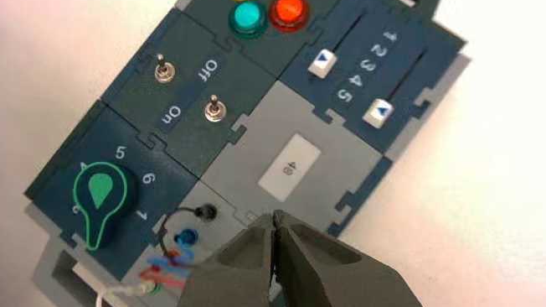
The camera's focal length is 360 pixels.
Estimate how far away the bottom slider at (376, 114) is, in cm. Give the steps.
True size ~ 1.9 cm
Edges: (370, 124), (386, 101)
Size in pixels = sqrt((386 - 370)**2 + (124 - 101)**2) = 28 px
Distance = focal length * true size / size in pixels = 360 * 1.9 / 28 = 24.4 cm
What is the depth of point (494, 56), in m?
0.352
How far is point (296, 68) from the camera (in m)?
0.279
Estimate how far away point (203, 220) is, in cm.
26.8
